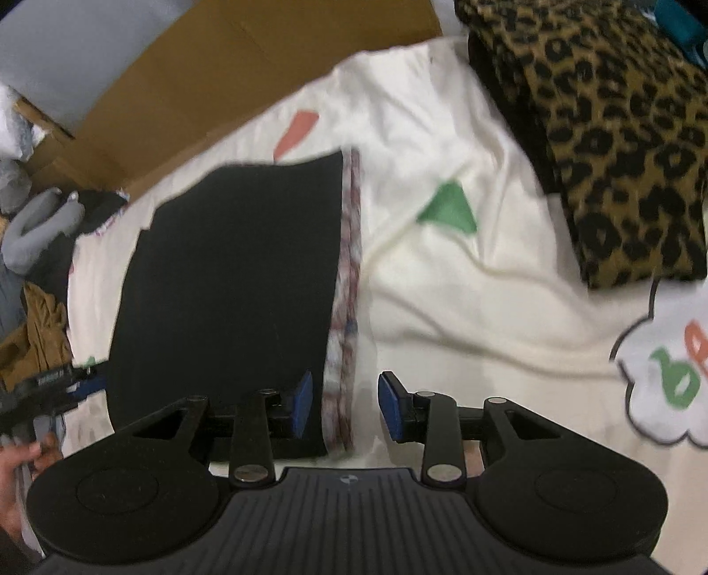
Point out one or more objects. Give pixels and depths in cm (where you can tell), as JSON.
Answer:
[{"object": "white sheet", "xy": [443, 283], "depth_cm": 20.5}, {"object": "leopard-print cloth", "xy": [620, 146]}]

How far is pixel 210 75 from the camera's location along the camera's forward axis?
405mm

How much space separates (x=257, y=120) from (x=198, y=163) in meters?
0.120

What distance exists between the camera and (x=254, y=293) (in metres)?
0.249

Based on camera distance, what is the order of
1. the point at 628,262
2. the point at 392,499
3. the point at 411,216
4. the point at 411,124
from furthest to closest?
1. the point at 411,124
2. the point at 411,216
3. the point at 628,262
4. the point at 392,499

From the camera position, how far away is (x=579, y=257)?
0.529 ft

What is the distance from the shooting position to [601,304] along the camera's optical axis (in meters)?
0.148

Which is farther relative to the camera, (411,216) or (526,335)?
(411,216)

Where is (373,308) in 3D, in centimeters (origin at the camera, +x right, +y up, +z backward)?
(1.5, -0.7, -22.3)

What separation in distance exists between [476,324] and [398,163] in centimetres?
14.9

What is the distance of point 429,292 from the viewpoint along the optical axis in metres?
0.206

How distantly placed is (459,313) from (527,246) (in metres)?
0.062

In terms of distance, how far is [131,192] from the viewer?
2.076 feet

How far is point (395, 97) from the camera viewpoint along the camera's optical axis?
27.8cm

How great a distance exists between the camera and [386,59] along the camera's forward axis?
30.2cm

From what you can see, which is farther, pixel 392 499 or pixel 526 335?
pixel 526 335

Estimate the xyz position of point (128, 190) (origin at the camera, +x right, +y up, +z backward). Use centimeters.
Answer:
(-55.7, 27.0, -65.1)

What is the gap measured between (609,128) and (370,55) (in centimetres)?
28.9
